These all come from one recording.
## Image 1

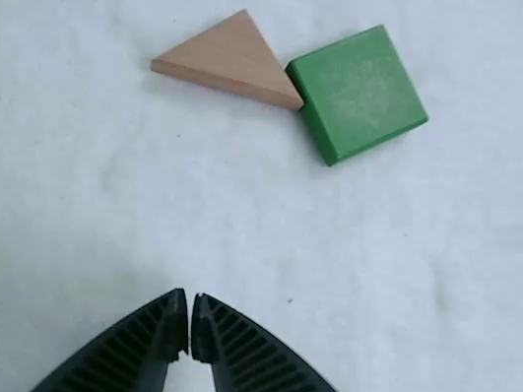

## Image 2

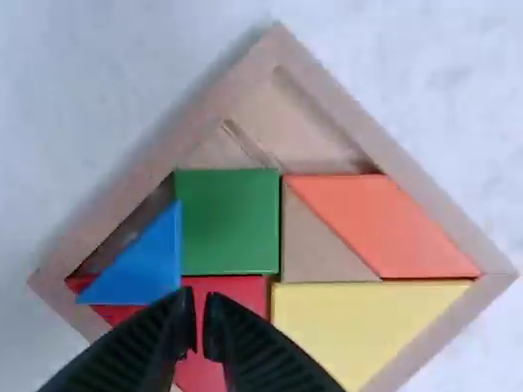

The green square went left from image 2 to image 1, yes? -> no
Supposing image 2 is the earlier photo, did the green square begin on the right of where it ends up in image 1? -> no
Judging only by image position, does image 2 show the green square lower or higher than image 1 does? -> lower
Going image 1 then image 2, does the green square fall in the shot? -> yes
